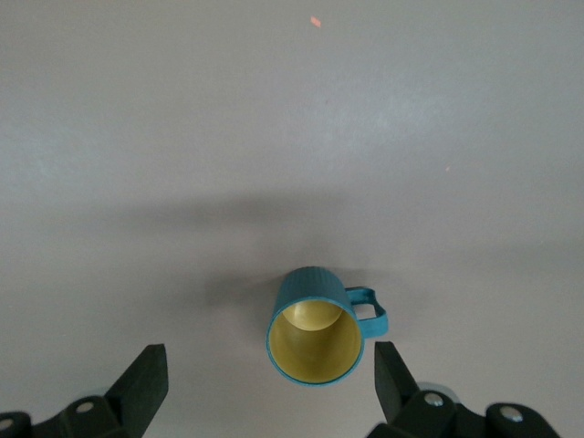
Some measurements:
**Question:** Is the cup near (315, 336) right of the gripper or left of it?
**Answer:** right

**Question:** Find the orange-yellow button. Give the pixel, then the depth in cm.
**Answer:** not in this picture

